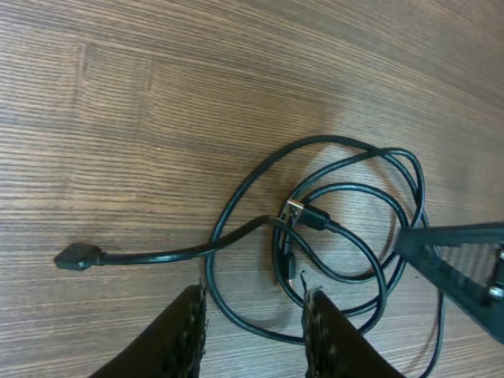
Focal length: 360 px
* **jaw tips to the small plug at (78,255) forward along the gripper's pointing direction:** 0.086 m
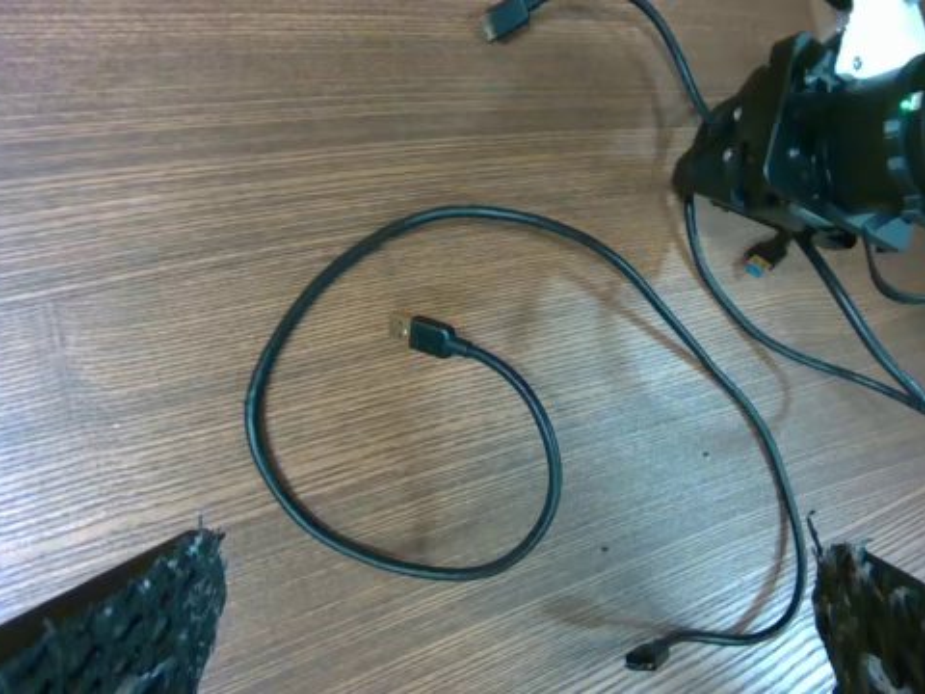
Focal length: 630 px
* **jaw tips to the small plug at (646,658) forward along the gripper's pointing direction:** 0.133 m
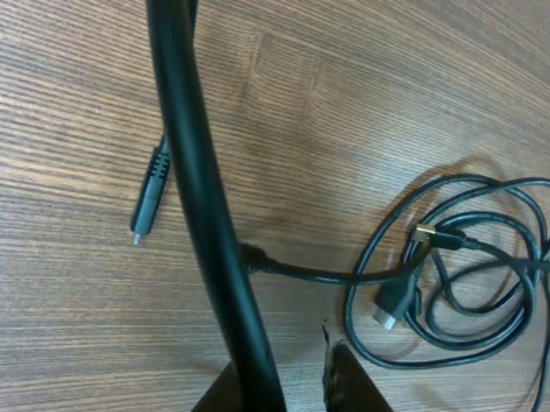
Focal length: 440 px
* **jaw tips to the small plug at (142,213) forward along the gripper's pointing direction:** 0.116 m
